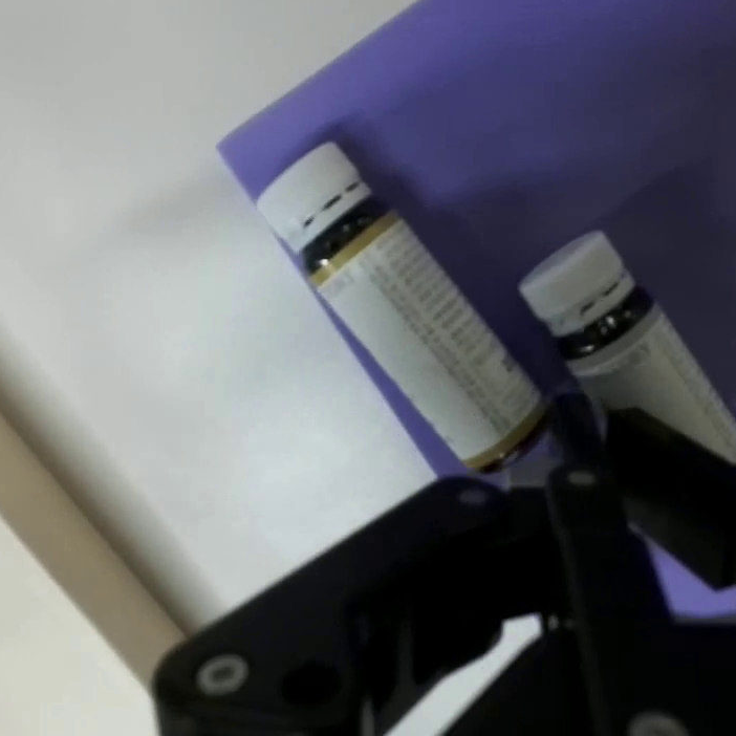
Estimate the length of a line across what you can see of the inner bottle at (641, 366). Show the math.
Actual span ≈ 2.2 cm
Edge pixels: (593, 399), (681, 340)
Span in pixels = √((681 − 593)² + (399 − 340)²) = 106 px
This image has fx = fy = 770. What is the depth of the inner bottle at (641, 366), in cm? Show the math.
Distance = focal length × actual span / span in pixels = 770 × 2.2 / 106 = 16.0 cm
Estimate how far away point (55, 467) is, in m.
0.20
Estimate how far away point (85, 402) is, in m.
0.19
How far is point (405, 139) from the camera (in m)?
0.17
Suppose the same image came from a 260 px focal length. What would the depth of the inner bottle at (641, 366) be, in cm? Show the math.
Distance = focal length × actual span / span in pixels = 260 × 2.2 / 106 = 5.4 cm
